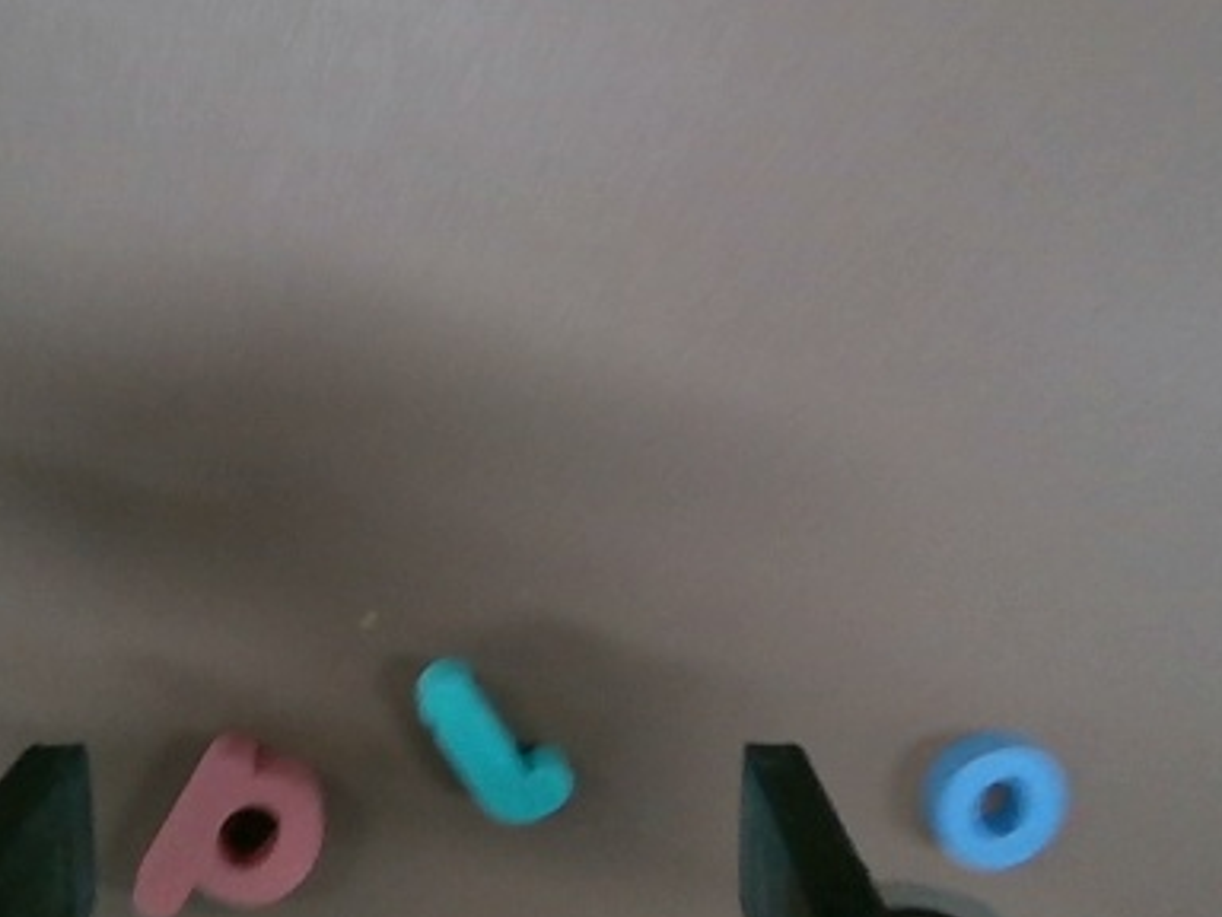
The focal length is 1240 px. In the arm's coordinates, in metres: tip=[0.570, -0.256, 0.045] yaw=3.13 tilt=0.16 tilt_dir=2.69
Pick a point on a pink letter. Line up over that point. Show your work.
Pink letter: pixel (230, 826)
Where the gripper would land: (391, 626)
Error right in the image ~ -0.030 m
Error up in the image ~ -0.034 m
Image right, in the arm's axes = (cos(yaw), sin(yaw)) = (cos(3.13), sin(3.13)) = (-1.000, 0.012)
Image up, in the arm's axes = (-sin(yaw), cos(yaw)) = (-0.012, -1.000)
Move = error right * image right + error up * image up = -0.030 * (-1.000, 0.012) + (-0.034) * (-0.012, -1.000) = (0.030, 0.034) m
Goal = tip + move = (0.570, -0.256) + (0.030, 0.034) = (0.600, -0.222) m
Length of the move = sqrt(0.030**2 + 0.034**2) = 0.045 m
Lined up before the move (within 0.02 m)? 0.045 >= 0.02, so no
